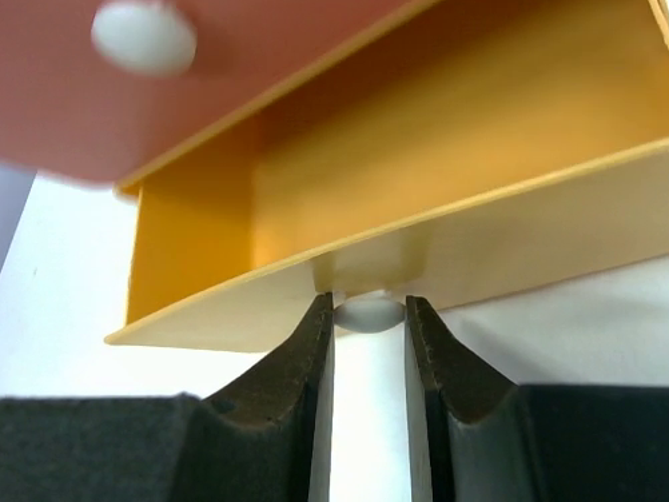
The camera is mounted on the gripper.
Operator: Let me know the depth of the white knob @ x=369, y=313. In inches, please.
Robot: It's roughly 5.7in from the lens.
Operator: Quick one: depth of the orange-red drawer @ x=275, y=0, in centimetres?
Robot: Close to 12.0cm.
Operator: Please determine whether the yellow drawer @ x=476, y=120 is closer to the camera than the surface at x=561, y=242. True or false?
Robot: false
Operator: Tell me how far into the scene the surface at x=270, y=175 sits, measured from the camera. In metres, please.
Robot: 0.254m or so.
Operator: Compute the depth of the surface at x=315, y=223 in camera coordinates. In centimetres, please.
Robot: 22.7cm or so.
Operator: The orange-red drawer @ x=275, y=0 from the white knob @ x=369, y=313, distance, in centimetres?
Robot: Approximately 8.2cm.
